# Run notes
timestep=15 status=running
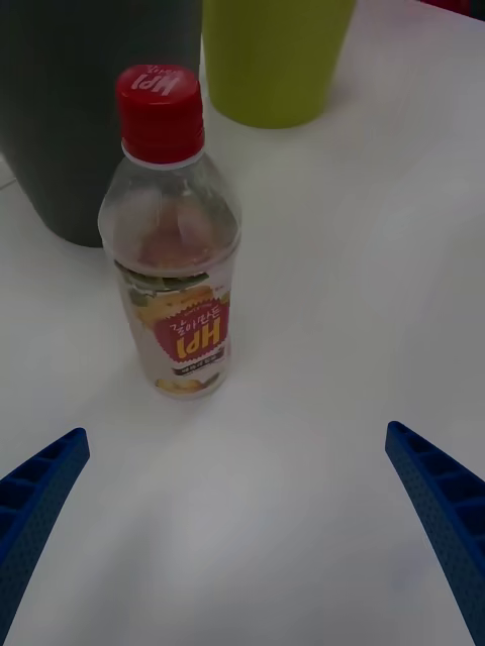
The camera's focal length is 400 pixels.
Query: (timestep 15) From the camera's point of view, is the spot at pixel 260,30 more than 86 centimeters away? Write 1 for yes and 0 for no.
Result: 0
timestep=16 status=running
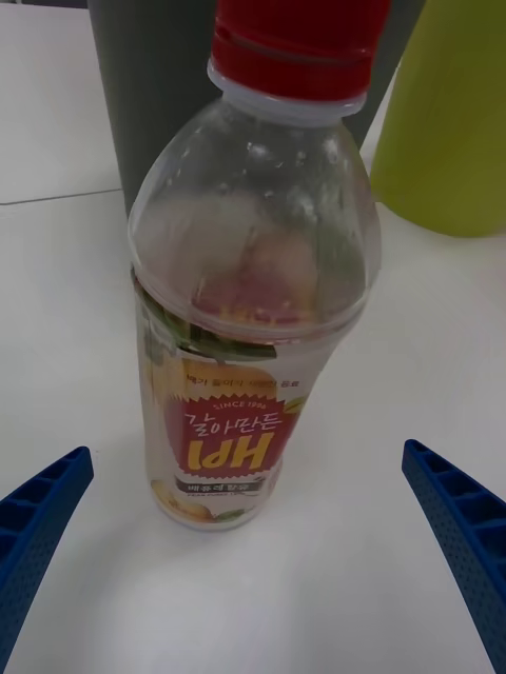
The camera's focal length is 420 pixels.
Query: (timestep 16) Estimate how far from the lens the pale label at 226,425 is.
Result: about 12.8 centimeters
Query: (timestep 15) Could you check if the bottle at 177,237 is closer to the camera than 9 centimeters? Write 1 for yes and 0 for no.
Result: 0
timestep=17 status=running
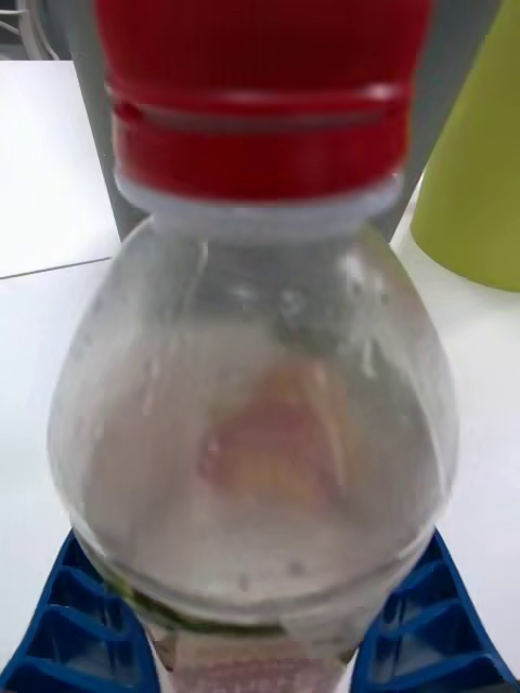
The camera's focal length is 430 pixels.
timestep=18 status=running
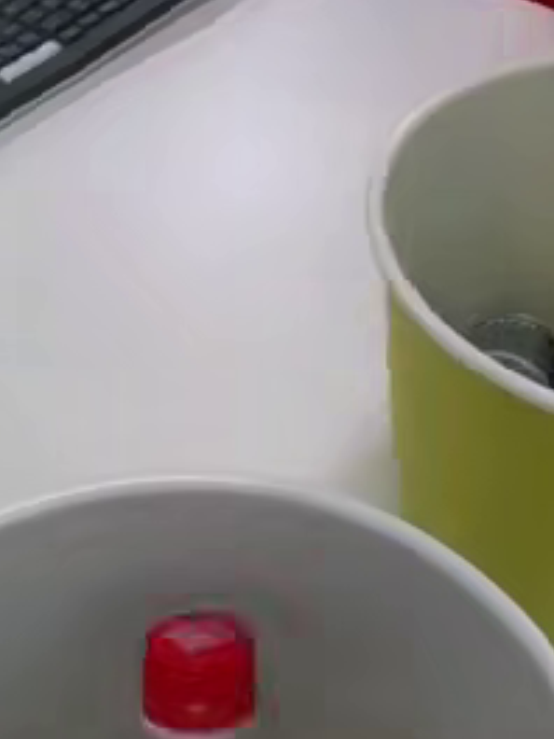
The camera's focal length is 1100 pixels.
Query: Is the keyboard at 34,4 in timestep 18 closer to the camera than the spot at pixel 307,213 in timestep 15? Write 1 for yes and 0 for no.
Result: 0
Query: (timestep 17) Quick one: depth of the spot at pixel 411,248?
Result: about 39.8 centimeters
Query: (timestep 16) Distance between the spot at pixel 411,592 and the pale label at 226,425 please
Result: about 14.0 centimeters
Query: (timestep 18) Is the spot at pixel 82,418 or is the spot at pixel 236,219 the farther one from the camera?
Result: the spot at pixel 236,219
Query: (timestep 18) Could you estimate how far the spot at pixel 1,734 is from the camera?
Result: about 31.9 centimeters
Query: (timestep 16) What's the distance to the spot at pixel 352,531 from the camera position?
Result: about 20.9 centimeters
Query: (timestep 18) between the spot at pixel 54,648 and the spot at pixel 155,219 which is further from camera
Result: the spot at pixel 155,219
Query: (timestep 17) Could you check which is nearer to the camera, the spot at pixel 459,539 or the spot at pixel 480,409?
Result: the spot at pixel 459,539
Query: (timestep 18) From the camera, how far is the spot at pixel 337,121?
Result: about 79.9 centimeters
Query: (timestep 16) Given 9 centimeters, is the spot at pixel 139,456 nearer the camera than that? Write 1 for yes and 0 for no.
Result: 0
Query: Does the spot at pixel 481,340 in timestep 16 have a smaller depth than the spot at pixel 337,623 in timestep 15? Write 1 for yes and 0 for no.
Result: 0
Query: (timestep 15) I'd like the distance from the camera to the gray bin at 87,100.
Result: about 25.0 centimeters
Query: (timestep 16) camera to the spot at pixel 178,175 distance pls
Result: about 8.9 centimeters
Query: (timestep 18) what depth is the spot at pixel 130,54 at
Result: about 86.7 centimeters
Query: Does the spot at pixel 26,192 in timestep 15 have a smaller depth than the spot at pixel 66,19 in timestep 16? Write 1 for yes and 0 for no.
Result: 1
